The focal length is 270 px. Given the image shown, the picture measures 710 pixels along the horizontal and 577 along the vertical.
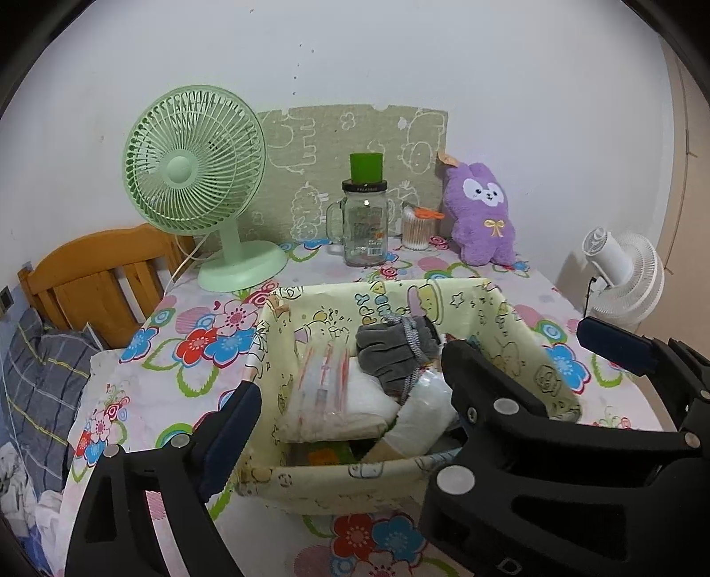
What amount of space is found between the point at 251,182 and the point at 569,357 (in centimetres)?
47.3

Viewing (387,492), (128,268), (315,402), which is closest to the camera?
(387,492)

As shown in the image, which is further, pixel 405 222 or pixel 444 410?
pixel 405 222

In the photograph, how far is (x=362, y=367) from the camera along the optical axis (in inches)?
7.85

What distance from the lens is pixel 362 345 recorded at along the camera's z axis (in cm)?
20.0

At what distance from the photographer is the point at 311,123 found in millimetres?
427

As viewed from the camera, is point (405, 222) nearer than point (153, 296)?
Yes

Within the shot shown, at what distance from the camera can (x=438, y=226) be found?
1.815 ft

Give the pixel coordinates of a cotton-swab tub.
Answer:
(417, 231)

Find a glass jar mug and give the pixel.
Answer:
(364, 231)

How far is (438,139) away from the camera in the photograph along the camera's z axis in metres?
0.461

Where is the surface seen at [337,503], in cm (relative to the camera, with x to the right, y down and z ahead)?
(-1.1, 10.6, 12.2)

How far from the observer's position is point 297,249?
530 millimetres

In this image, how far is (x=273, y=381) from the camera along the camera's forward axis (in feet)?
0.572

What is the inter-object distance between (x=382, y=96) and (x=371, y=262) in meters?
0.334

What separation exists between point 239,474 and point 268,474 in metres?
0.014

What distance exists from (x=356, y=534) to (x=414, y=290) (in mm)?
199

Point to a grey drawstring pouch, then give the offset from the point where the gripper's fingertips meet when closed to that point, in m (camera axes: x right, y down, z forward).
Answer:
[391,351], offset (0.024, -0.005, 0.065)

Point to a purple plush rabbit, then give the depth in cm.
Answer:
(484,213), 43.6 cm

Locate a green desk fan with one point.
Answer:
[195,178]

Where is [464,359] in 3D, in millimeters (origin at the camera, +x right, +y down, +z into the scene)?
(38, 18, 91)

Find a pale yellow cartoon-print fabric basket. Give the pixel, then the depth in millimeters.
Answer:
(510, 329), 188 millimeters

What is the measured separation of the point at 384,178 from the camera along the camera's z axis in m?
0.508
